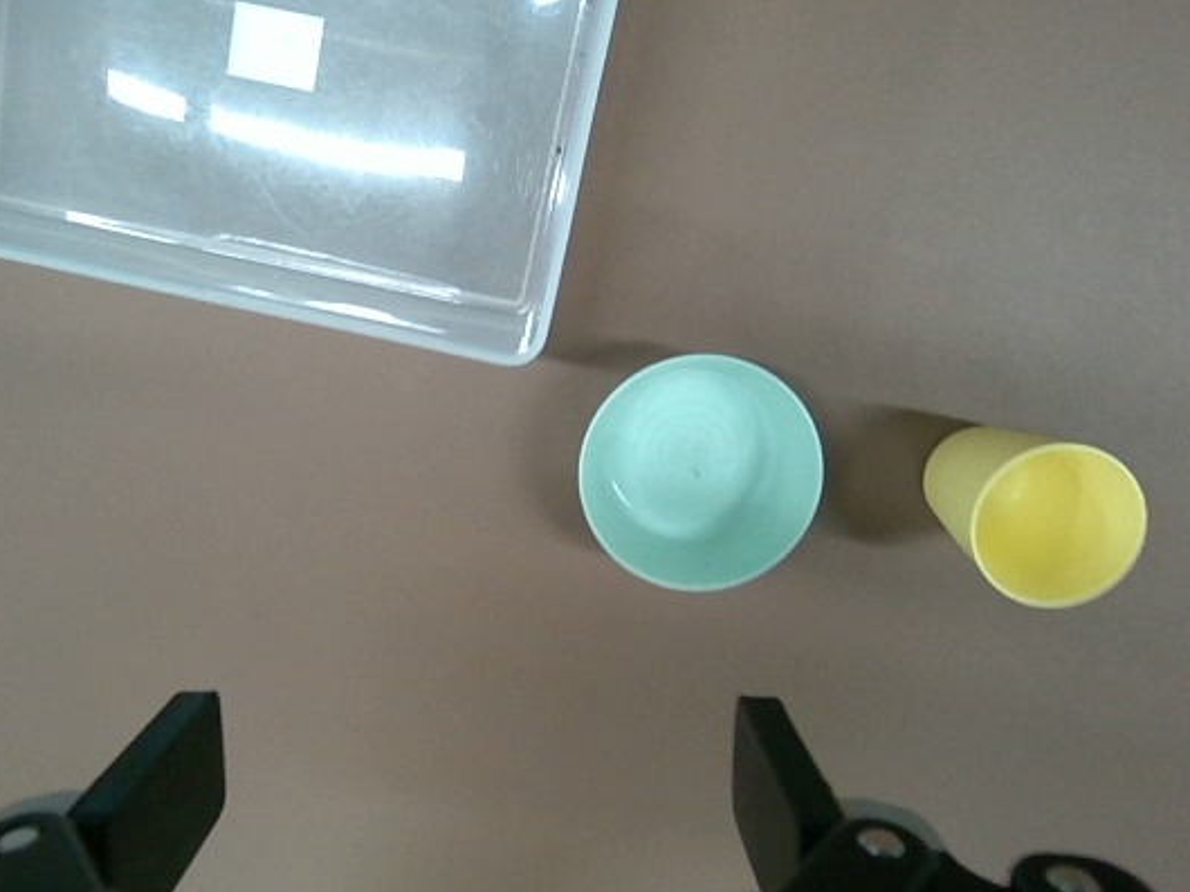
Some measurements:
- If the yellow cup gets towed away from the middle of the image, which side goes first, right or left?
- right
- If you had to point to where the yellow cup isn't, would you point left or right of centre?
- left
